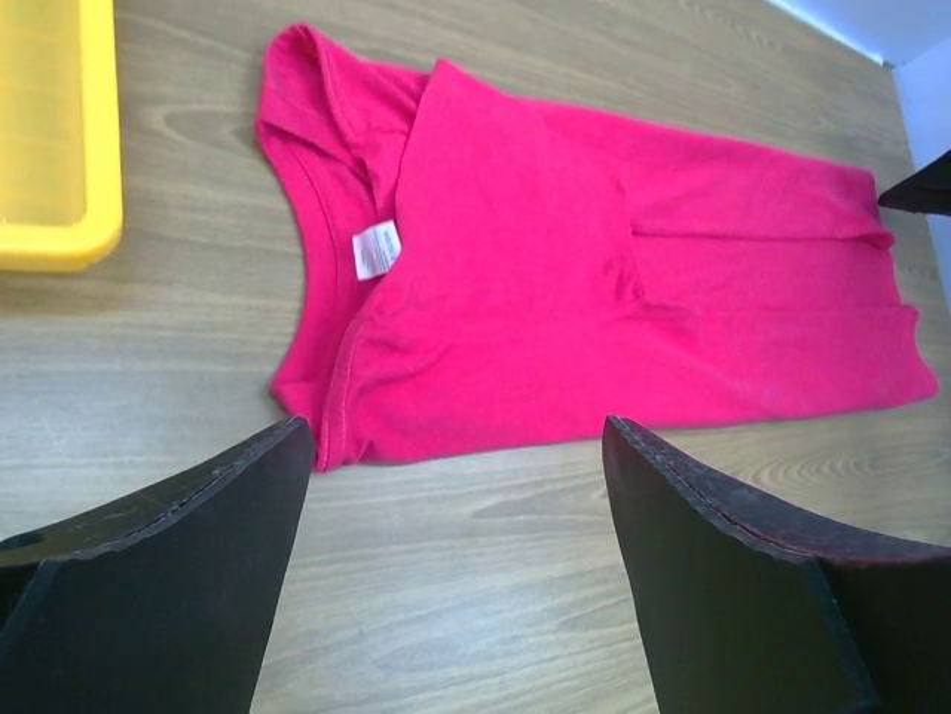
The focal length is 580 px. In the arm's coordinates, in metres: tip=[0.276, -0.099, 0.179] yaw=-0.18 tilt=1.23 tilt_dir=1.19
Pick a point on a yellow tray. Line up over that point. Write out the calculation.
Yellow tray: at (61, 174)
Where the gripper would land: (307, 483)
Error right in the picture ≈ -0.125 m
Error up in the picture ≈ 0.134 m
Picture right, in the arm's axes = (cos(yaw), sin(yaw)) = (cos(-0.18), sin(-0.18)) = (0.984, -0.179)
Picture up, in the arm's axes = (-sin(yaw), cos(yaw)) = (0.179, 0.984)
Move = error right × picture right + error up × picture up = -0.125 × (0.984, -0.179) + 0.134 × (0.179, 0.984) = (-0.099, 0.154) m
Target = tip + move = (0.276, -0.099) + (-0.099, 0.154) = (0.177, 0.055) m
Length of the move = √((-0.099)² + 0.154²) = 0.183 m
Lined up before the move (within 0.02 m)? 0.183 ≥ 0.02, so no
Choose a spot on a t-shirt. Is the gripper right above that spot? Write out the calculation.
T-shirt: at (532, 268)
Where the gripper would land: (307, 483)
Error right in the picture ≈ 0.131 m
Error up in the picture ≈ 0.142 m
Picture right, in the arm's axes = (cos(yaw), sin(yaw)) = (cos(-0.18), sin(-0.18)) = (0.984, -0.179)
Picture up, in the arm's axes = (-sin(yaw), cos(yaw)) = (0.179, 0.984)
Move = error right × picture right + error up × picture up = 0.131 × (0.984, -0.179) + 0.142 × (0.179, 0.984) = (0.154, 0.116) m
Target = tip + move = (0.276, -0.099) + (0.154, 0.116) = (0.430, 0.017) m
Length of the move = √(0.154² + 0.116²) = 0.193 m
Lined up (within 0.02 m)? 0.193 ≥ 0.02, so no
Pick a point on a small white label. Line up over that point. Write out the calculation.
Small white label: at (378, 246)
Where the gripper would land: (307, 483)
Error right in the picture ≈ 0.022 m
Error up in the picture ≈ 0.126 m
Picture right, in the arm's axes = (cos(yaw), sin(yaw)) = (cos(-0.18), sin(-0.18)) = (0.984, -0.179)
Picture up, in the arm's axes = (-sin(yaw), cos(yaw)) = (0.179, 0.984)
Move = error right × picture right + error up × picture up = 0.022 × (0.984, -0.179) + 0.126 × (0.179, 0.984) = (0.044, 0.120) m
Target = tip + move = (0.276, -0.099) + (0.044, 0.120) = (0.320, 0.021) m
Length of the move = √(0.044² + 0.120²) = 0.128 m
Lined up before the move (within 0.02 m)? 0.128 ≥ 0.02, so no
